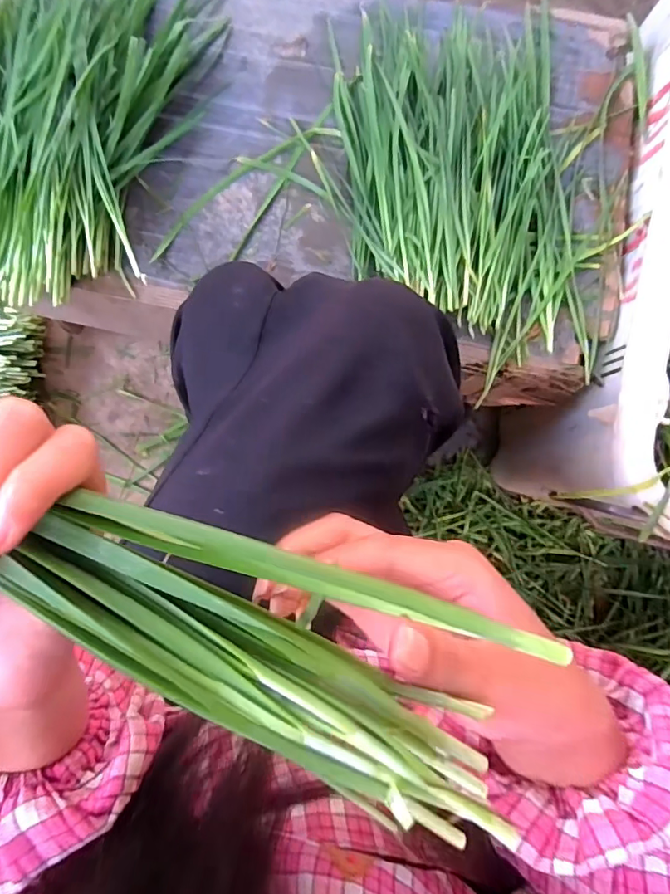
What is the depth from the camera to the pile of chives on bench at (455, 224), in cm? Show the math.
Opposite edges: (426, 33), (486, 391)
Actual span across the view ≈ 36.1 cm
Apparent span = √((486 − 426)² + (391 − 33)²) = 363 px
Focal length ≈ 520 px
Distance = focal length × actual span / apparent span = 520 × 36.1 / 363 = 51.7 cm
